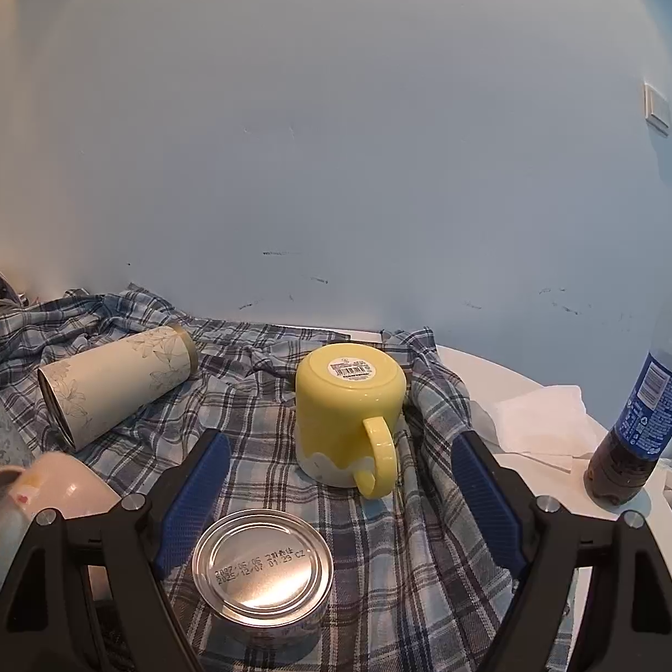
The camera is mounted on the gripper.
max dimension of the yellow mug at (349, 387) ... 11.5 cm
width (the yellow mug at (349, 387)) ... 7.3 cm
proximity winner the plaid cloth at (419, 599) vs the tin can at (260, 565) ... the tin can
